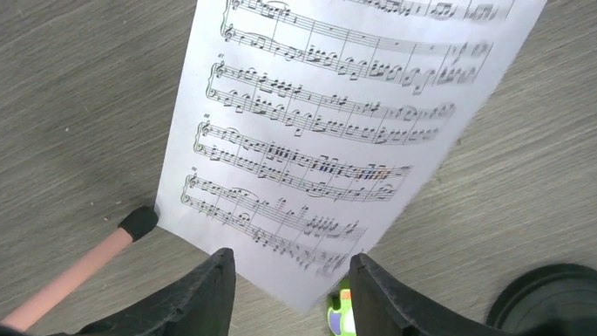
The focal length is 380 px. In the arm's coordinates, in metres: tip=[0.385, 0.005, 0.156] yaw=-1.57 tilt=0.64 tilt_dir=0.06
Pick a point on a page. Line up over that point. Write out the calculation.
Page: at (335, 91)
Spot straight below the gripper: (302, 195)
Gap right in the picture ≈ 0.023 m
Gap up in the picture ≈ 0.075 m
Picture right, in the arm's axes = (cos(yaw), sin(yaw)) = (cos(-1.57), sin(-1.57)) = (0.001, -1.000)
Picture up, in the arm's axes = (-sin(yaw), cos(yaw)) = (1.000, 0.001)
Move = gap right × picture right + gap up × picture up = 0.023 × (0.001, -1.000) + 0.075 × (1.000, 0.001) = (0.075, -0.023) m
New position = tip + move = (0.385, 0.005) + (0.075, -0.023) = (0.460, -0.018) m
Distance to move = √(0.075² + (-0.023)²) = 0.078 m
Lined up already (within 0.02 m)? 0.078 ≥ 0.02, so no
